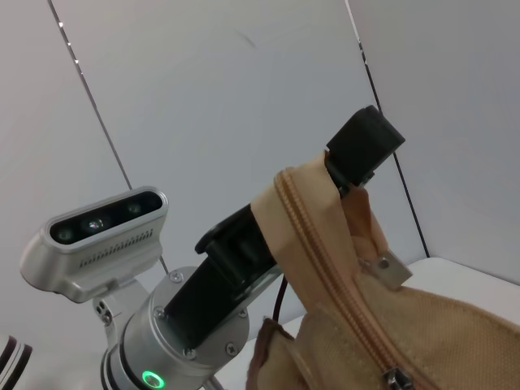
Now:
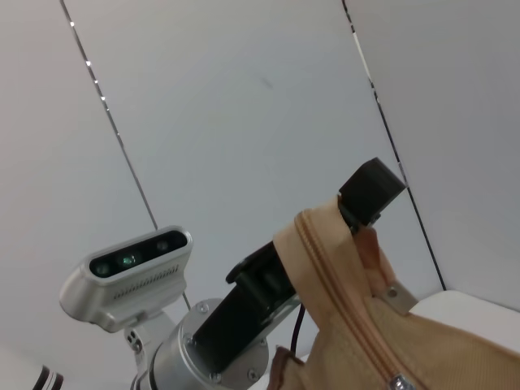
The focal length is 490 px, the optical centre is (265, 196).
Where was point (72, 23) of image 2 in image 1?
out of view
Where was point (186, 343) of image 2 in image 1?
[157, 316]
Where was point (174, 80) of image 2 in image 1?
[150, 38]
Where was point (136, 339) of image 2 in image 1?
[106, 310]
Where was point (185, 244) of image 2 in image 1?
[160, 206]
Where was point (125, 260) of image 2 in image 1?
[91, 224]
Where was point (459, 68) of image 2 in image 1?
[450, 27]
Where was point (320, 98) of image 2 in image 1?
[305, 60]
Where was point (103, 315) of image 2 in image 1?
[68, 285]
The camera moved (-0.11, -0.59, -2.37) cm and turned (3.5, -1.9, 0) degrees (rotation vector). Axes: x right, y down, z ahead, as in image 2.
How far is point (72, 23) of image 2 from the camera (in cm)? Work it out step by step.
In image 1: out of view, so can't triangulate
Estimated depth ≈ 70.0 cm
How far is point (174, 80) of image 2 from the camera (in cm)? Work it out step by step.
In image 1: (150, 38)
Lens distortion: small
Corrected for the turn = (150, 38) rotated by (-3.5, 1.9, 0) degrees = (169, 71)
Disparity in y = 71 - 80 = -9 px, too small to triangulate
Estimated depth ≈ 73.6 cm
